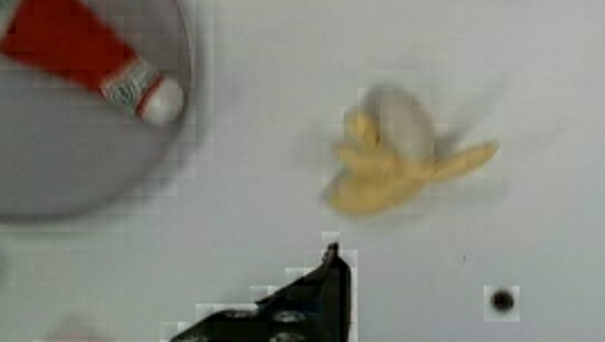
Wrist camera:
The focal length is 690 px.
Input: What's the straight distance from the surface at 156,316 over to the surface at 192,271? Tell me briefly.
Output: The Euclidean distance from the surface at 156,316 to the surface at 192,271 measures 3.8 cm.
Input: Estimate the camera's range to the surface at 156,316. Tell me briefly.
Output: The range from the camera to the surface at 156,316 is 47.4 cm.
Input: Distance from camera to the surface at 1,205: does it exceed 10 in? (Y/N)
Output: Y
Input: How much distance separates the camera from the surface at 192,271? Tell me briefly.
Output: Looking through the camera, the surface at 192,271 is about 47.0 cm away.
